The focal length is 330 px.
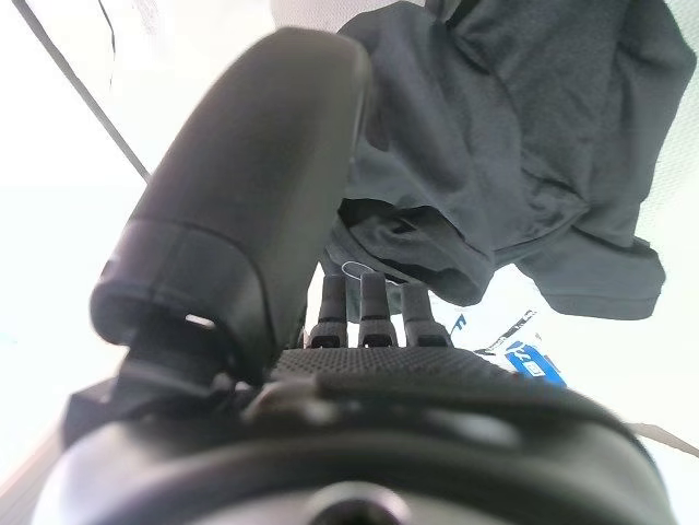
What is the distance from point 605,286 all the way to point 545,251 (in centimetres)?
5.0

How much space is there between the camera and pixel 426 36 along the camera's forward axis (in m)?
0.24

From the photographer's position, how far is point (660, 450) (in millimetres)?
386

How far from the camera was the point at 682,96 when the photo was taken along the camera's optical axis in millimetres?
205

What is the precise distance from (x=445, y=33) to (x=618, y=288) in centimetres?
23.4

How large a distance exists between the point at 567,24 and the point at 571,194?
11.4cm

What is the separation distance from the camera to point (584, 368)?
0.38 m

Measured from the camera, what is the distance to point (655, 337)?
0.30m

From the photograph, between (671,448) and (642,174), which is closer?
(642,174)

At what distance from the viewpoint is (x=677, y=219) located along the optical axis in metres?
0.24

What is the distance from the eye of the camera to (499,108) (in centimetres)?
23.7

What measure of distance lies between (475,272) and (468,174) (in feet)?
0.29

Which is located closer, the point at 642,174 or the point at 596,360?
the point at 642,174

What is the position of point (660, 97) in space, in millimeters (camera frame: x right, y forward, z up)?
(202, 196, 97)

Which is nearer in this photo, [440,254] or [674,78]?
[674,78]

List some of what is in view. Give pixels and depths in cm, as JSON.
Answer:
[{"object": "black garment", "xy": [513, 142], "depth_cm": 24.3}]

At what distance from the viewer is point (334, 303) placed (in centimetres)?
12.8

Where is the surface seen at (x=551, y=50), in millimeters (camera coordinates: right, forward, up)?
(147, 215, 135)
